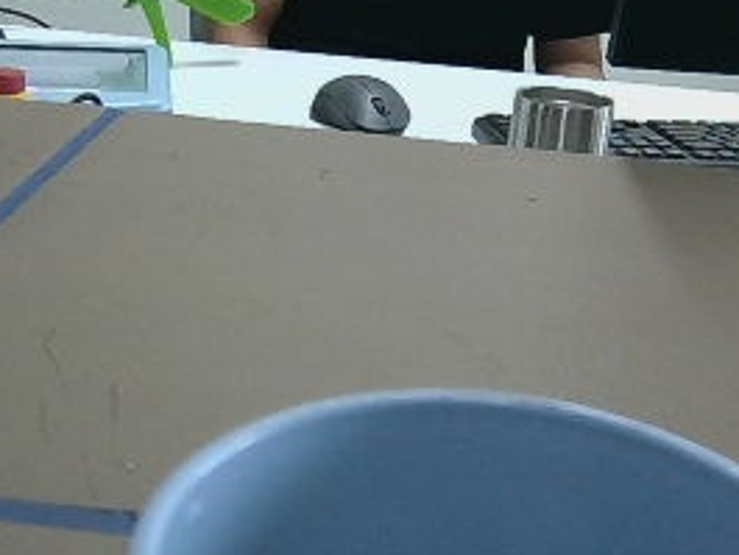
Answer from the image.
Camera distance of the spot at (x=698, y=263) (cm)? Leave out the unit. 54.4
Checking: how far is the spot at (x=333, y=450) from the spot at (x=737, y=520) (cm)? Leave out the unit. 4.9
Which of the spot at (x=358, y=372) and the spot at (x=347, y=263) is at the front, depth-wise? spot at (x=358, y=372)
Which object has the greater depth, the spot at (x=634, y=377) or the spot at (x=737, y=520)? spot at (x=634, y=377)
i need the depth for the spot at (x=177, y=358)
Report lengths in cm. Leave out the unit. 41.6
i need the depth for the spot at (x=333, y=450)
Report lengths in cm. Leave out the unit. 16.0
